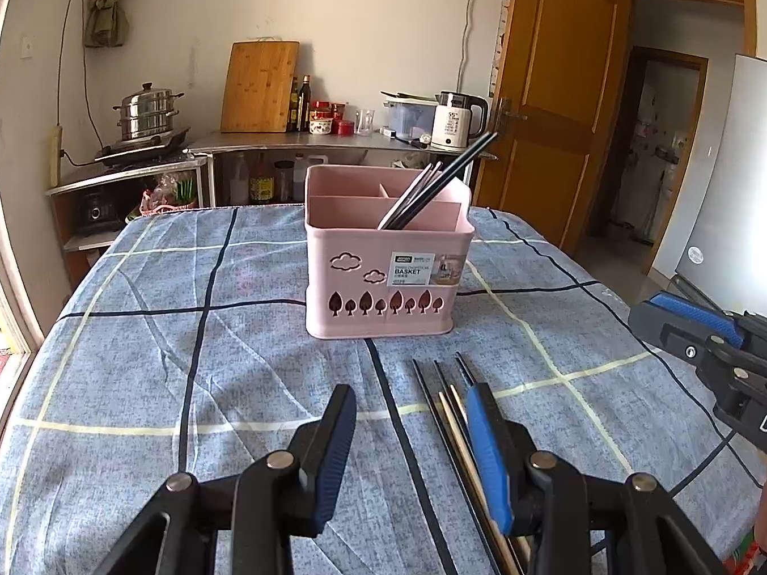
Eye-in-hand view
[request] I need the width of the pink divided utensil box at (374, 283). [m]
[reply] ~0.137 metres
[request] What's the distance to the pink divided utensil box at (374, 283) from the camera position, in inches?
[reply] ~11.9 inches
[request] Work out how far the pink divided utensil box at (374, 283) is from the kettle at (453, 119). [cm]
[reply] ~113.4 centimetres
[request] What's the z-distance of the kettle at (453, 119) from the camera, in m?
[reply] ~1.186 metres
